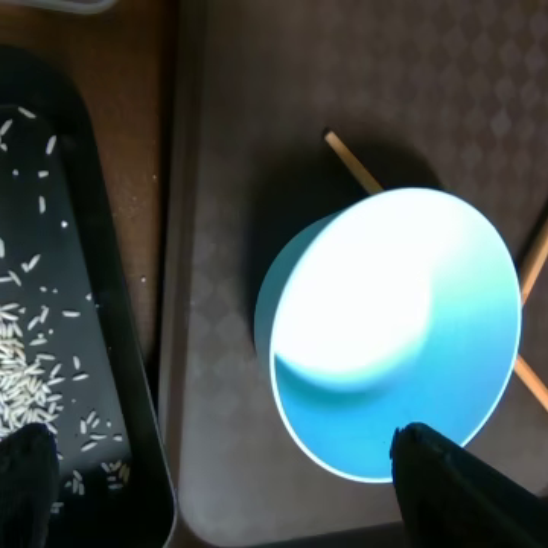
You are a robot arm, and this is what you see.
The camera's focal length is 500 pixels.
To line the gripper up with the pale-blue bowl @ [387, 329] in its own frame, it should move 8.0 centimetres to the right and 5.7 centimetres down.
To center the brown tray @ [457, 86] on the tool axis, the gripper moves 11.7 centimetres to the right and 4.9 centimetres up.
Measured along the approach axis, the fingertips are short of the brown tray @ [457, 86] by 19.0 centimetres.
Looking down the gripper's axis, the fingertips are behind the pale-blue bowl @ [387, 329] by 13.3 centimetres.
